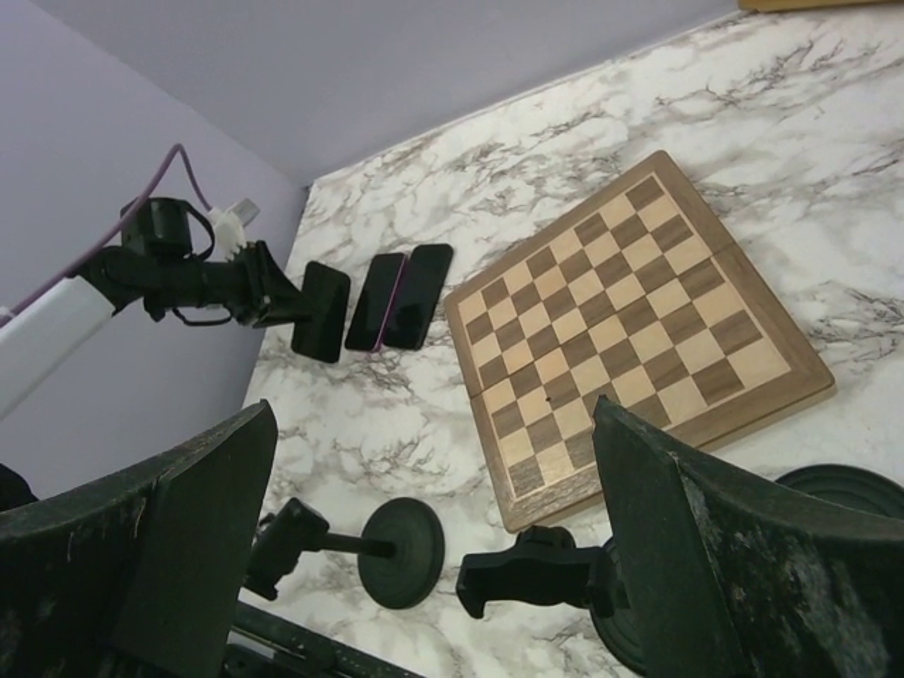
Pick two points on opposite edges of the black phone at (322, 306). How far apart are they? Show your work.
True size ~ 13.6 cm
Edges: (313, 358), (330, 268)
Size in the image = sqrt((330 - 313)**2 + (358 - 268)**2) = 92 px
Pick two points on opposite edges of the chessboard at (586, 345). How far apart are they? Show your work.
True size ~ 28.6 cm
Edges: (470, 399), (753, 269)
Size in the image = sqrt((753 - 470)**2 + (399 - 269)**2) = 311 px
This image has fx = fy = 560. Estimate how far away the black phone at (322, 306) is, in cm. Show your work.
Depth = focal length * true size / size in the image = 560 * 13.6 / 92 = 82.8 cm
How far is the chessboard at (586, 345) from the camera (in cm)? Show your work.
Depth = focal length * true size / size in the image = 560 * 28.6 / 311 = 51.5 cm
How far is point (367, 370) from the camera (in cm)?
73.6
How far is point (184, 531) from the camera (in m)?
0.100
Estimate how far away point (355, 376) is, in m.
0.747
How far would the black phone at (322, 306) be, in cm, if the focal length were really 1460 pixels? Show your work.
Depth = focal length * true size / size in the image = 1460 * 13.6 / 92 = 215.8 cm
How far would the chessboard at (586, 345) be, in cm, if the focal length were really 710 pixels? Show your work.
Depth = focal length * true size / size in the image = 710 * 28.6 / 311 = 65.3 cm
